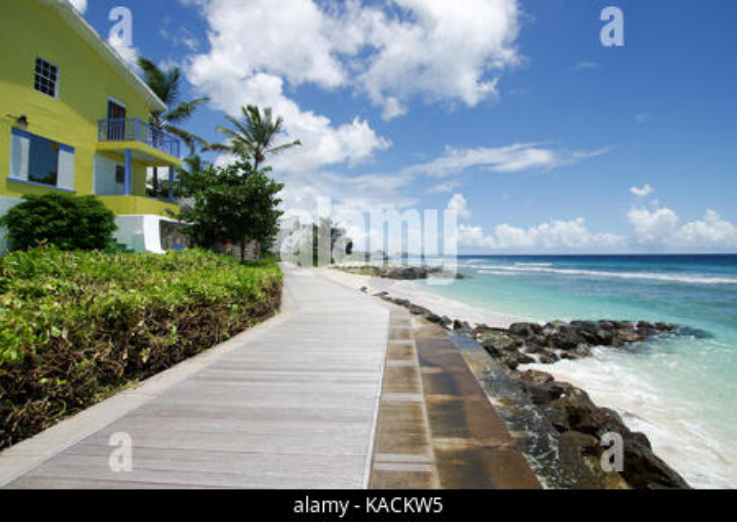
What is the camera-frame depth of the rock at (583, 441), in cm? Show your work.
Opposite edges: (561, 436), (601, 448)
True size across the view: about 39.3 cm
Apparent size = sqrt((601 - 561)^2 + (448 - 436)^2) = 42 px
Focal length: about 340 px
Depth = focal length * true size / apparent size = 340 * 39.3 / 42 = 318.1 cm
